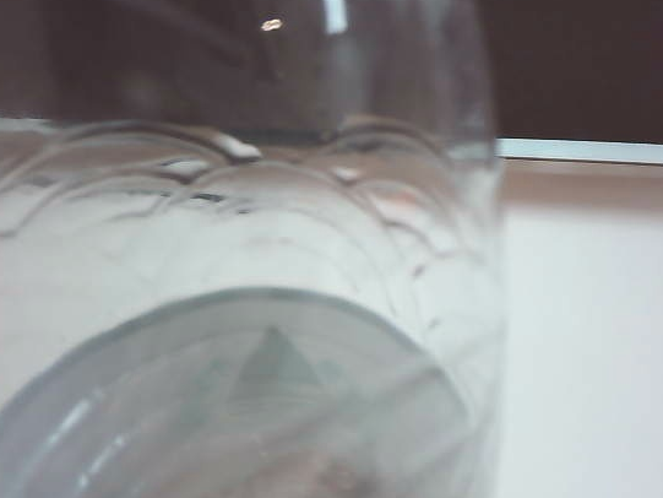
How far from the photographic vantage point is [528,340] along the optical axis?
279 millimetres

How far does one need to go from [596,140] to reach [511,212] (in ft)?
0.362

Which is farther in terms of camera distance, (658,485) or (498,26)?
(498,26)

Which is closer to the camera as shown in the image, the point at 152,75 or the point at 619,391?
the point at 619,391

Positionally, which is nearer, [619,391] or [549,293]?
[619,391]

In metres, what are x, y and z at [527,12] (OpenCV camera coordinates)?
(0.144, -0.174, 0.419)

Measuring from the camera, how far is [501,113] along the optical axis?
1.527 feet

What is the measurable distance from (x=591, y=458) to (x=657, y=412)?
0.139ft

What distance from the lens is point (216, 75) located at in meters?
0.533

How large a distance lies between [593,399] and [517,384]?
3.1 cm

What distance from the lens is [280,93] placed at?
55.2cm

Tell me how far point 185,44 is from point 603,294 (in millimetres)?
418

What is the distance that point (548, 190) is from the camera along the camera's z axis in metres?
0.438

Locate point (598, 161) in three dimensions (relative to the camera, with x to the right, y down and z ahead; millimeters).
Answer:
(226, -74, 478)

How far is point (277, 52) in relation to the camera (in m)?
0.556

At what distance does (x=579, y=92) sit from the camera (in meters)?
0.436

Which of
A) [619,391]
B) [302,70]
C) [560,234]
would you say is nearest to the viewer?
[619,391]

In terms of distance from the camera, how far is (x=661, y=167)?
0.466 m

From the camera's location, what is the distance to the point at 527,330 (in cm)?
28.6

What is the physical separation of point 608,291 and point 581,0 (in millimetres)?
220

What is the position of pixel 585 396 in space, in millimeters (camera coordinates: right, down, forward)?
(110, 64, 243)

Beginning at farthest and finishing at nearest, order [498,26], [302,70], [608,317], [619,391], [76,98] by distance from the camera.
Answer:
1. [302,70]
2. [76,98]
3. [498,26]
4. [608,317]
5. [619,391]

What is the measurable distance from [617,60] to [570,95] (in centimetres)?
3.8
